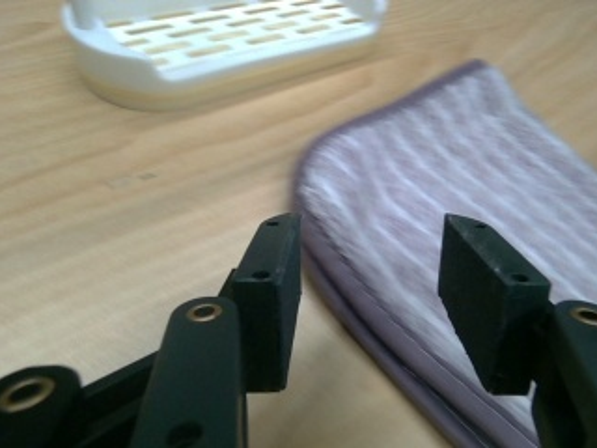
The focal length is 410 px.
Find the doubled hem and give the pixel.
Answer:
(375, 318)

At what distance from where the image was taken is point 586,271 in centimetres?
15.9

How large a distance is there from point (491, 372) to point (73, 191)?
0.147m

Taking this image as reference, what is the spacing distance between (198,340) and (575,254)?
0.551 feet

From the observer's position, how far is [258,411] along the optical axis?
0.115 m

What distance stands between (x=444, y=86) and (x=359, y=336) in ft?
0.511

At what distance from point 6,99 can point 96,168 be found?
0.180 feet

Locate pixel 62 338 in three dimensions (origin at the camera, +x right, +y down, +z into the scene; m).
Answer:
(-0.067, 0.033, 0.121)

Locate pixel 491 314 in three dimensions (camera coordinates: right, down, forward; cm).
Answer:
(3.6, 1.7, 7.2)

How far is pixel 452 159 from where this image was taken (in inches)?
7.37

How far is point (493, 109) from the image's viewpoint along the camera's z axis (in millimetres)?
213

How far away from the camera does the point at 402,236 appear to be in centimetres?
15.3

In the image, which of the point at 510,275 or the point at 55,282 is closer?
the point at 510,275

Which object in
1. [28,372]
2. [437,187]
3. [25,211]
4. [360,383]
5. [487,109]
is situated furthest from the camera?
[487,109]

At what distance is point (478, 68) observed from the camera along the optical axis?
9.08 inches

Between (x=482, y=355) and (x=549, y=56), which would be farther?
(x=549, y=56)

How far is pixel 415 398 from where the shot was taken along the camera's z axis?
0.120m

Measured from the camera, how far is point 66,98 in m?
0.181
